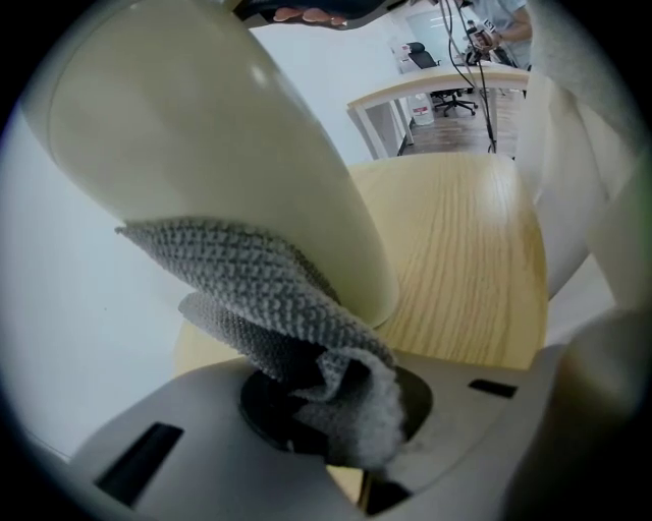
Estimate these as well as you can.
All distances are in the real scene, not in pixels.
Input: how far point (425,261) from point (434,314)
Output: About 3.8 cm
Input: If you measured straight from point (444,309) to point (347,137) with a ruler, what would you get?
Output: About 95.3 cm
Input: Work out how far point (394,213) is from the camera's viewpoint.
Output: About 13.3 cm
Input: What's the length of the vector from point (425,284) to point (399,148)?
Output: About 175.3 cm
